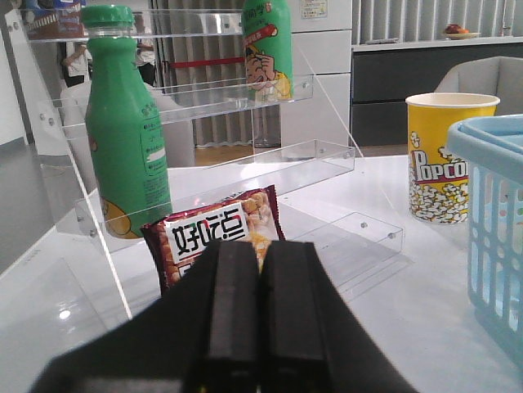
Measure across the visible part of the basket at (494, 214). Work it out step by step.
Actual size ~ 19.7 cm
Edge pixels: (484, 117), (484, 326)
Size in pixels = 326 - 117 = 209 px
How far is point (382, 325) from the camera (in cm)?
39.4
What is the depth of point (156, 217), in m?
0.376
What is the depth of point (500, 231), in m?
0.333
